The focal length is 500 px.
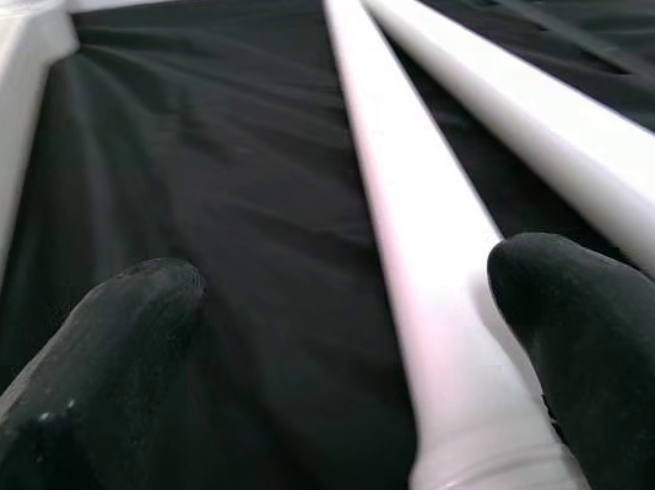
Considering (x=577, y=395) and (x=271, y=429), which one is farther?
(x=271, y=429)

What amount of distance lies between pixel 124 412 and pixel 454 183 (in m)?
0.114

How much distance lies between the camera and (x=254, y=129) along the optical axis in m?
0.243

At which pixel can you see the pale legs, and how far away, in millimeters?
[428,252], 126 millimeters

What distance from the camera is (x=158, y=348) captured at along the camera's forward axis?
0.076 m

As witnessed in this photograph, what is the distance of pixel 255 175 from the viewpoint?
210 millimetres

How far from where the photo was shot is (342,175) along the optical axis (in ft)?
0.673

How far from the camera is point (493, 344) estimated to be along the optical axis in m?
0.098

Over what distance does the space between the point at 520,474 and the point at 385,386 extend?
50mm

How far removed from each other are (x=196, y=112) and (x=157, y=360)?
0.216 metres

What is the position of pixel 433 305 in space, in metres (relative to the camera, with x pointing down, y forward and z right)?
(0.013, 0.110, 0.023)

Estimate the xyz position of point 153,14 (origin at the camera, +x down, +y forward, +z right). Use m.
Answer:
(-0.194, 0.397, -0.145)

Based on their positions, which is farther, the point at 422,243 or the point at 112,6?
the point at 112,6

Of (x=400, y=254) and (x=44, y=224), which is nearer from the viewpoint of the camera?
(x=400, y=254)

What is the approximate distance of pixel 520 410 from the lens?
0.087 m

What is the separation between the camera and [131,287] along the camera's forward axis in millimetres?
81

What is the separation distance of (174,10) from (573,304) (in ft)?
1.375

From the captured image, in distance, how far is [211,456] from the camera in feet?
0.375
